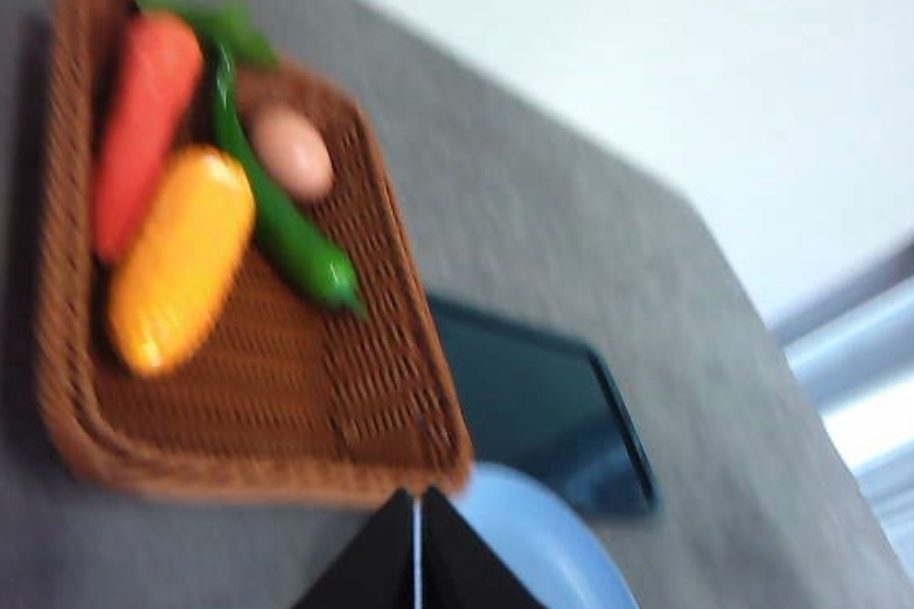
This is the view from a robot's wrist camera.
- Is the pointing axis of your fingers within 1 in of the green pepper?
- nope
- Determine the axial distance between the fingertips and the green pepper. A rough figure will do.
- Close to 12 in.
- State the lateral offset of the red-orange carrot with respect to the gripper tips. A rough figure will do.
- Should be 5 in left.
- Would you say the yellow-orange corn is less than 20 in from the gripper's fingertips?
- yep
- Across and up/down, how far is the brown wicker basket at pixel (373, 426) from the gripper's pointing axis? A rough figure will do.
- Go 1 in left and 4 in down.
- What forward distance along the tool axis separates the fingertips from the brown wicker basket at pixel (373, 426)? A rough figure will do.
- Still 9 in.
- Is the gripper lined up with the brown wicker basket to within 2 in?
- nope
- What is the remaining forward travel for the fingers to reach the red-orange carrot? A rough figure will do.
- Approximately 11 in.
